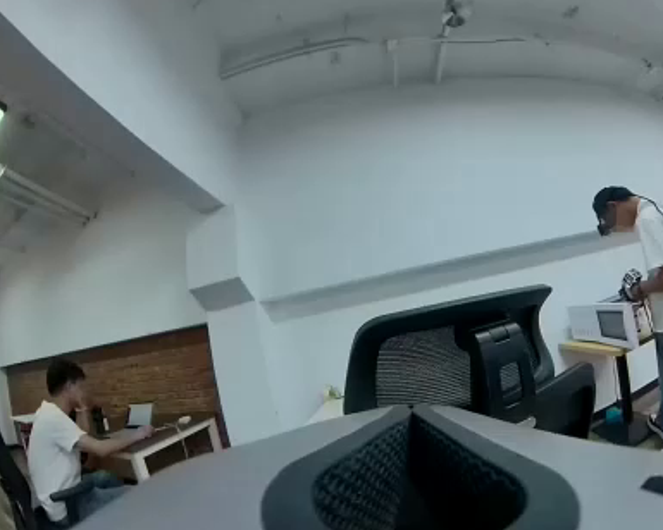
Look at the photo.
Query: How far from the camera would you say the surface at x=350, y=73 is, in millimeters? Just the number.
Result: 1946
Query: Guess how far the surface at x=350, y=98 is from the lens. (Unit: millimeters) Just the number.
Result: 2077
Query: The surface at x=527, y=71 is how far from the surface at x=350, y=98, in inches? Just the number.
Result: 69.1
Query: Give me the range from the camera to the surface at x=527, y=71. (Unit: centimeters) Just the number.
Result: 169.6
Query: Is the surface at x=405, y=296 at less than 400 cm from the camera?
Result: yes
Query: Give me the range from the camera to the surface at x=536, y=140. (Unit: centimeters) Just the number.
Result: 160.6
